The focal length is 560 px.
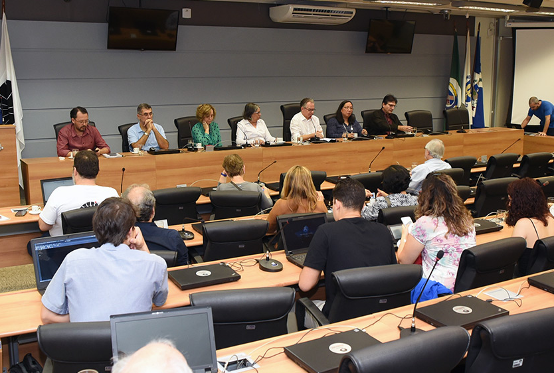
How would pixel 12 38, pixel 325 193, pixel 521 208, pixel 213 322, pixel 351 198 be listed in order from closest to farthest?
pixel 213 322 < pixel 351 198 < pixel 521 208 < pixel 325 193 < pixel 12 38

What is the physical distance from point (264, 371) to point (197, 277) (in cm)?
107

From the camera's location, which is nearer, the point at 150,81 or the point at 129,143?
the point at 129,143

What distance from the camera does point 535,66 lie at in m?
11.2

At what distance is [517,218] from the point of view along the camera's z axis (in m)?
3.87

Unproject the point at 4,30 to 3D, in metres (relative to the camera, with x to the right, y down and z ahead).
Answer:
(-3.56, -2.04, 7.34)

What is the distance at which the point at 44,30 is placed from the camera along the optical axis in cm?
777

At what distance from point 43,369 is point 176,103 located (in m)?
6.79

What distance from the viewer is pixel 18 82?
7.70 meters

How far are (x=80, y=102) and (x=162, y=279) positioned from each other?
623cm

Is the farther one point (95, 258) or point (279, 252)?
point (279, 252)

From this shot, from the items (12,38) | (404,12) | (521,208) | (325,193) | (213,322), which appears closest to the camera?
(213,322)

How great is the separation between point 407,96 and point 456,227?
815 centimetres

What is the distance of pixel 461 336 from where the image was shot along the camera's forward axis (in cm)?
186

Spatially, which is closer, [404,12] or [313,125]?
[313,125]

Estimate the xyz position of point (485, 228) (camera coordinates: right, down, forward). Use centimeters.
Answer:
(160, 32, 432)

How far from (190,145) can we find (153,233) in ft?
11.2

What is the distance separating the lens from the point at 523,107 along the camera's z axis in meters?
11.4

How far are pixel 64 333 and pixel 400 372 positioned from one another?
4.04 ft

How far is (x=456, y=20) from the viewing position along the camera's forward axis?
1138cm

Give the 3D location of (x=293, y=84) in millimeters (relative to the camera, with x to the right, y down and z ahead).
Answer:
(285, -1785, 9848)

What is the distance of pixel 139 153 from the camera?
6390mm

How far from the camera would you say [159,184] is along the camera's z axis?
6.38 meters
